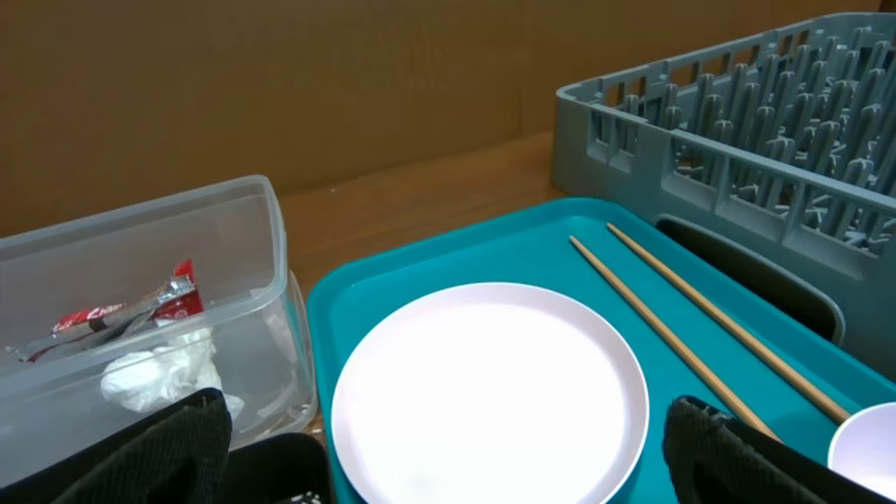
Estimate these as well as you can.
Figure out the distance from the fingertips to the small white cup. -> 22.1 cm
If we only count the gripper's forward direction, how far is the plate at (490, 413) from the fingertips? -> 13.5 cm
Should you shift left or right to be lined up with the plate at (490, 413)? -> right
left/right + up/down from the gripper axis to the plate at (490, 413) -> right 2.6 cm, down 13.8 cm
